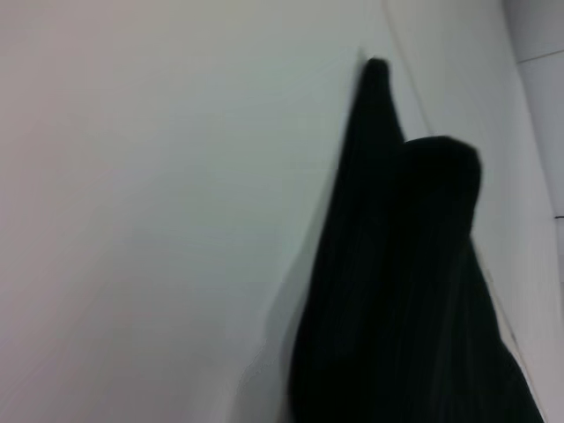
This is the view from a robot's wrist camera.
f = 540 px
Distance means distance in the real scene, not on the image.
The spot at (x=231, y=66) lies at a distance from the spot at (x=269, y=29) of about 3.6 cm.
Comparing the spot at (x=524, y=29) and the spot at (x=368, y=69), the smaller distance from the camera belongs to the spot at (x=368, y=69).
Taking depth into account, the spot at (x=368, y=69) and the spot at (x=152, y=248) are 19.5 cm apart.
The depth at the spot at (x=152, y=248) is 13.9 cm.
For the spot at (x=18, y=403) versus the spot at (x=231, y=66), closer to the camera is the spot at (x=18, y=403).
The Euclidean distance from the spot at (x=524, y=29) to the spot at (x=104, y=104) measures 93.8 cm.
